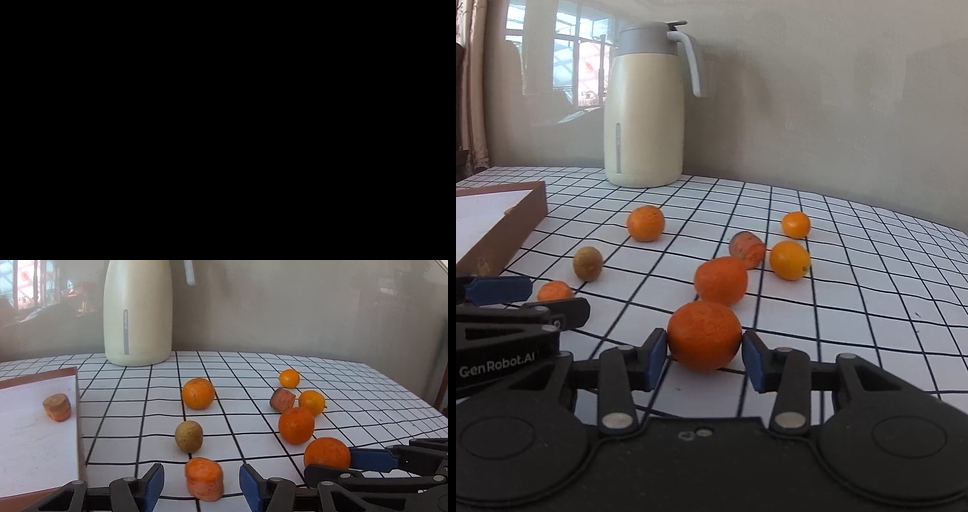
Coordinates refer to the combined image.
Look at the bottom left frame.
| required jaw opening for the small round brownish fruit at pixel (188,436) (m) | 0.025 |
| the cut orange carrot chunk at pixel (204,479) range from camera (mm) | 152 |
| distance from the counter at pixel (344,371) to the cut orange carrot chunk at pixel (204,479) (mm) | 495 |
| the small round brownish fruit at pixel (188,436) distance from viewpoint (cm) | 20.1 |
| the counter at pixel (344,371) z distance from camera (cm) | 48.4 |
